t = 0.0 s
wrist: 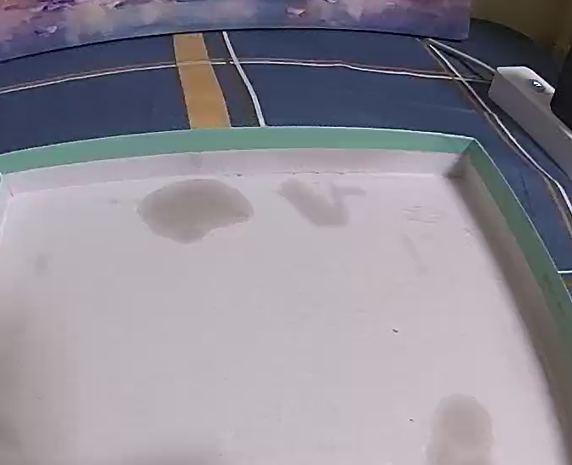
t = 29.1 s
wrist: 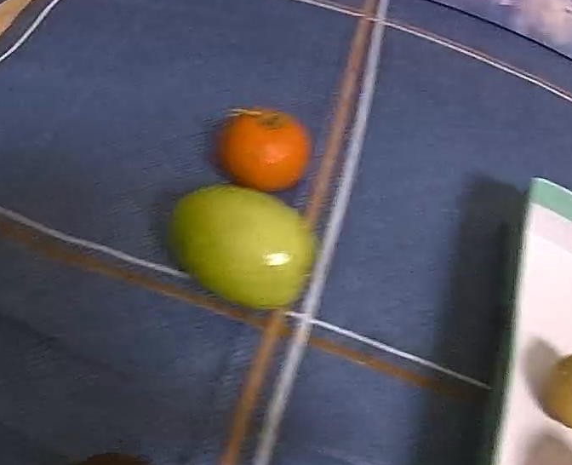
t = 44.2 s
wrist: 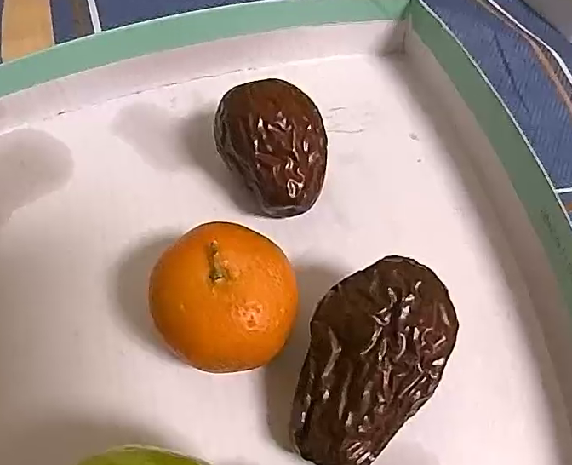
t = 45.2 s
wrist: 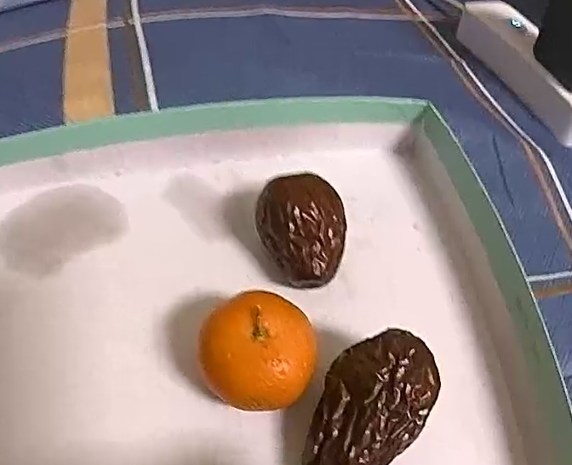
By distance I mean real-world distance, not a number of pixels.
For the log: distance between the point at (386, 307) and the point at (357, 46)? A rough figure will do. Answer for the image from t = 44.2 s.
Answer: about 133 millimeters
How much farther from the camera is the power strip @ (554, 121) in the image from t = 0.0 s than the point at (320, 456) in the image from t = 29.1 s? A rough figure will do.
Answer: 220 millimeters
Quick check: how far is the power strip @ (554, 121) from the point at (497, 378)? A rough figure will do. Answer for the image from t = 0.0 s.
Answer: about 246 millimeters
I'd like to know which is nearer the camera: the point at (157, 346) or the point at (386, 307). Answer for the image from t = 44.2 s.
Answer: the point at (386, 307)
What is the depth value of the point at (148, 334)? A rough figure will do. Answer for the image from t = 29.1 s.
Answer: about 173 millimeters
